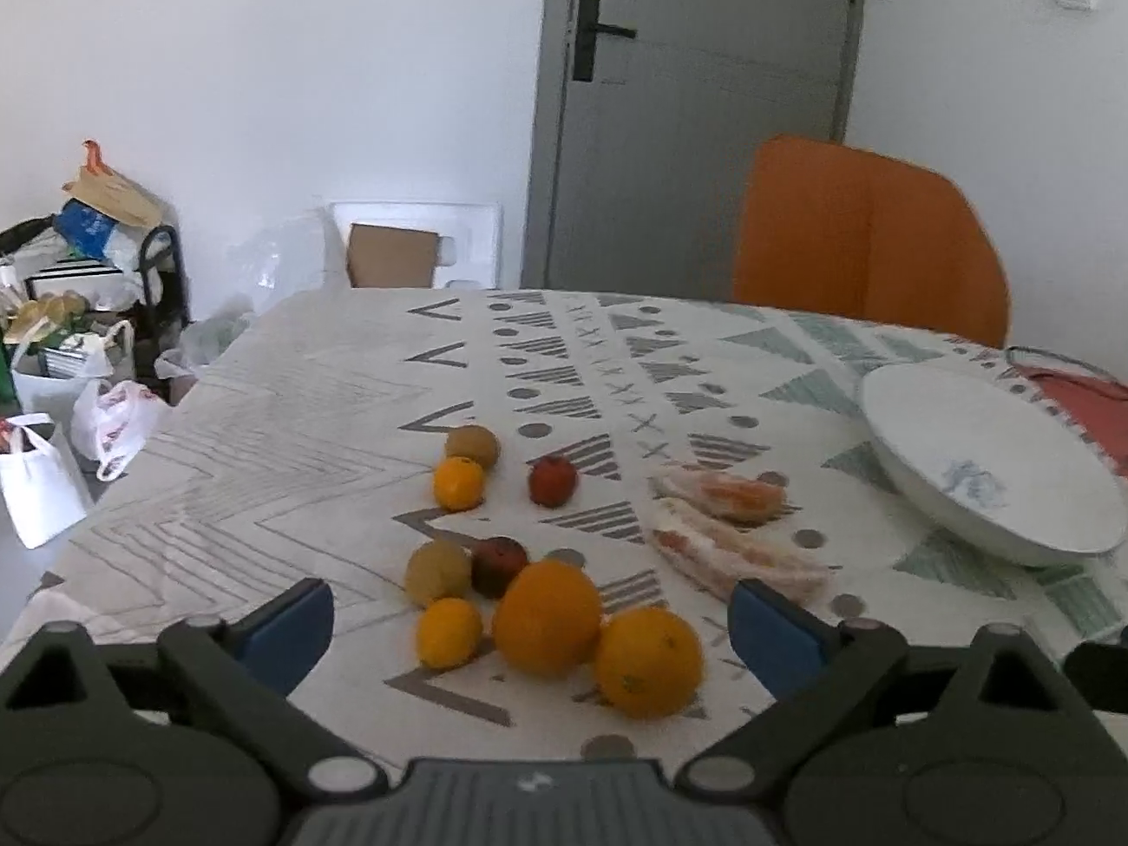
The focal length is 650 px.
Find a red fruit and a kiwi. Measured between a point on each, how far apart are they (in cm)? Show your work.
Red fruit: pixel (551, 481), depth ~ 30.8 cm
Kiwi: pixel (471, 442), depth ~ 31.9 cm
Difference across the image ~ 4.3 cm
Depth difference = 31.9 - 30.8 = 1.1 cm
Straight-line distance = sqrt(difference across the image**2 + depth difference**2) = sqrt(4.3**2 + 1.1**2) = 4.4 cm
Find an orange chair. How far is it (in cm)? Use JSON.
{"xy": [869, 245], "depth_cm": 81.7}
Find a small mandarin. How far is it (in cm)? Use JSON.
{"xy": [451, 632], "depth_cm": 22.3}
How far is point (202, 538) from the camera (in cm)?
26.6
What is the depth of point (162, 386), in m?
1.539
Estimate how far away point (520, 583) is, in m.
0.222
